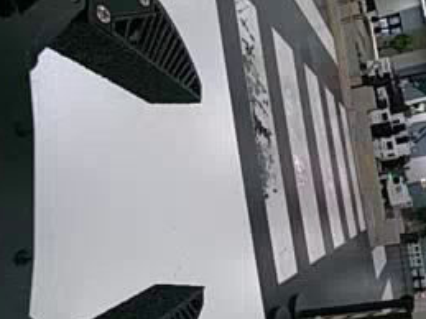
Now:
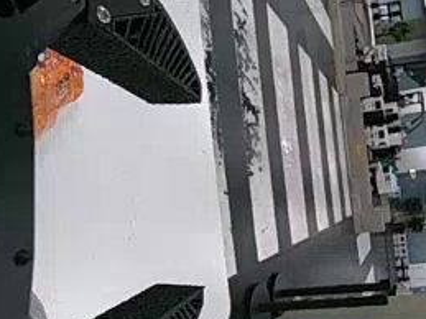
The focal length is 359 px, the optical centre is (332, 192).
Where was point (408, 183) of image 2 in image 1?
[419, 192]
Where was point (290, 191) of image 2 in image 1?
[305, 210]
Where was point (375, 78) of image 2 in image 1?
[380, 90]
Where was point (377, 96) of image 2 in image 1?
[383, 108]
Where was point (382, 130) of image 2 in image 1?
[390, 141]
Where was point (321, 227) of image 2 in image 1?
[337, 244]
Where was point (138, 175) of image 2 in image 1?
[180, 225]
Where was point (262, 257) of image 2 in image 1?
[282, 279]
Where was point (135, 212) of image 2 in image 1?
[180, 264]
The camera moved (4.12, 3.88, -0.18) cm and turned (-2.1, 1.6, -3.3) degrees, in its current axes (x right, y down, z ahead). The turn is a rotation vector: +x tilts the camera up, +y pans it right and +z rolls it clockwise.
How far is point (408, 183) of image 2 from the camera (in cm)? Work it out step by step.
Match in image 1: (419, 192)
Lens distortion: small
Corrected for the turn = (419, 192) rotated by (2.1, -1.6, 3.3) degrees = (409, 184)
Shift in x = 409 - 408 = 1 px, too small to triangulate
Depth by eye ~ 1264.9 cm
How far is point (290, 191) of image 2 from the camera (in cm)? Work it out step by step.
Match in image 1: (305, 210)
Lens distortion: small
Corrected for the turn = (305, 210) rotated by (2.1, -1.6, 3.3) degrees = (294, 195)
Shift in x = 294 - 290 = 4 px, too small to triangulate
Depth by eye ~ 338.1 cm
